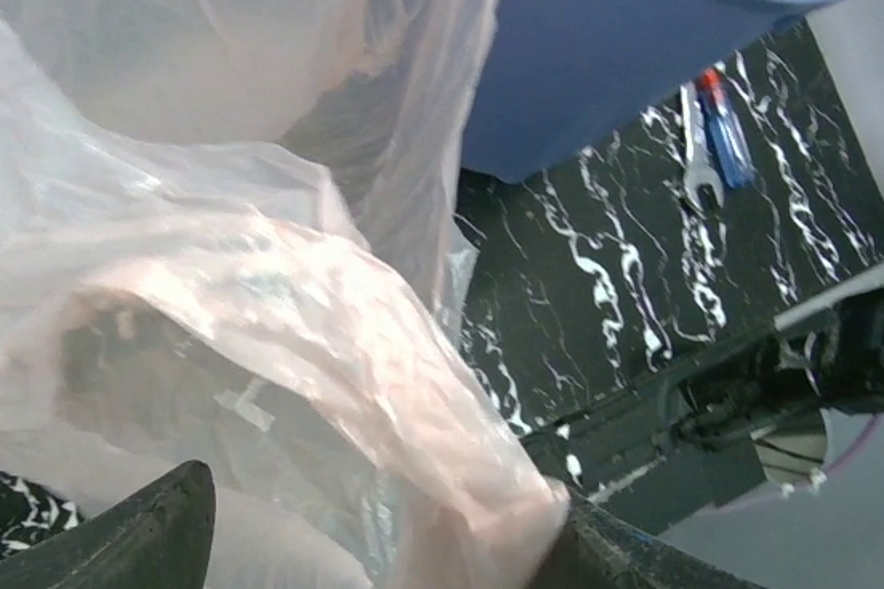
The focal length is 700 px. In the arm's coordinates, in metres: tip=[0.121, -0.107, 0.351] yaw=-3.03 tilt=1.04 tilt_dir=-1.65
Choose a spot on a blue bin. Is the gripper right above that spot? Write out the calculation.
Blue bin: at (590, 60)
Spot straight below the gripper: (206, 480)
Offset right in the image ≈ 0.177 m
Offset up in the image ≈ 0.228 m
Image right, in the arm's axes = (cos(yaw), sin(yaw)) = (cos(-3.03), sin(-3.03)) = (-0.994, -0.111)
Image up, in the arm's axes = (-sin(yaw), cos(yaw)) = (0.111, -0.994)
Move = offset right · image right + offset up · image up = 0.177 · (-0.994, -0.111) + 0.228 · (0.111, -0.994) = (-0.151, -0.246) m
New position = tip + move = (0.121, -0.107) + (-0.151, -0.246) = (-0.030, -0.353) m
Distance to move = √((-0.151)² + (-0.246)²) = 0.289 m
Lined up (within 0.02 m)? 0.289 ≥ 0.02, so no
